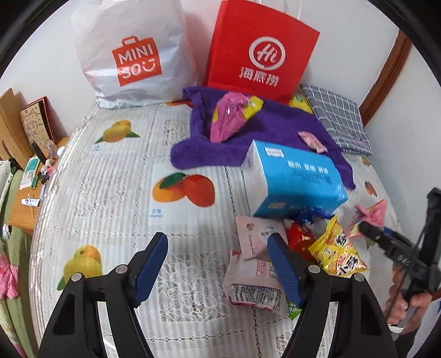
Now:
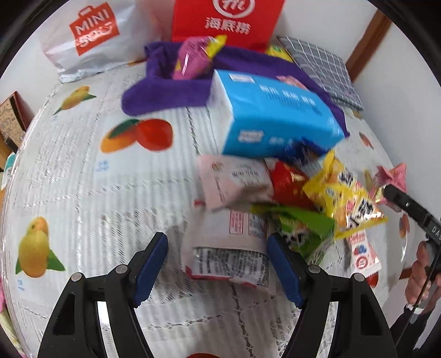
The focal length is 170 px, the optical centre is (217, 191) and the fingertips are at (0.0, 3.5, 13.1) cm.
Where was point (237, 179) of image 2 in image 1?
[264, 237]
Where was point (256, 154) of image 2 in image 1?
[277, 216]
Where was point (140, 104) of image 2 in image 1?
[187, 159]
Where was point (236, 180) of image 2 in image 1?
[263, 238]
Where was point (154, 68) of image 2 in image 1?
[198, 124]
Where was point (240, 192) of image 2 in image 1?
[265, 247]
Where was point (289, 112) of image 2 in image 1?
[307, 186]
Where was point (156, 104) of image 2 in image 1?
[200, 161]
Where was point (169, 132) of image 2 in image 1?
[212, 191]
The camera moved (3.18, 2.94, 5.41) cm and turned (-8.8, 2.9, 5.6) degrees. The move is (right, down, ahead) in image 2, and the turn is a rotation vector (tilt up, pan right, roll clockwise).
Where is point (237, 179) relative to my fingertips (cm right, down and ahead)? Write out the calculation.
Match in image 1: (264, 237)
Lens distortion: too large to triangulate
Depth by eye ≈ 14.2 cm
Right of the camera = (x − centre x) × depth ÷ focal length = (237 − 217) × 14.2 ÷ 170 = 1.7 cm
Down from the camera = (y − centre y) × depth ÷ focal length = (179 − 191) × 14.2 ÷ 170 = -1.0 cm
Offset = (right, down, depth) − fingertips = (1.7, -1.0, 14.2) − (0.0, 3.5, 13.1) = (1.7, -4.5, 1.1) cm
If I closed now, would that point be between the fingertips? no
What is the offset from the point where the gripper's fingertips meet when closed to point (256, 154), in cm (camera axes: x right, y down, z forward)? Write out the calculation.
Match in image 1: (277, 216)
Lens distortion: too large to triangulate
Depth by eye ≈ 17.0 cm
Right of the camera ≈ 4.1 cm
Down from the camera ≈ -3.8 cm
Offset = (right, down, depth) − fingertips = (4.1, -3.8, 17.0) − (0.0, 3.5, 13.1) = (4.1, -7.3, 3.9) cm
If I closed now, would that point be between the fingertips? no
